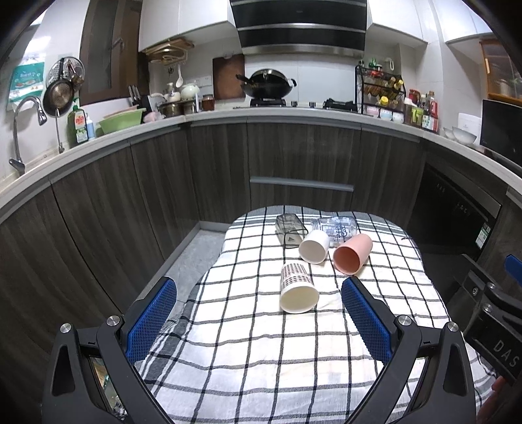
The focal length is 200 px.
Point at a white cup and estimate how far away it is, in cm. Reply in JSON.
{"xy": [314, 246], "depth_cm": 44.5}
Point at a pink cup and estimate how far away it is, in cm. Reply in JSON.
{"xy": [361, 249], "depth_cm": 40.5}
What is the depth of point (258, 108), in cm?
88.2
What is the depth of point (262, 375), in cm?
24.6
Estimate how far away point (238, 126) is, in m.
0.97
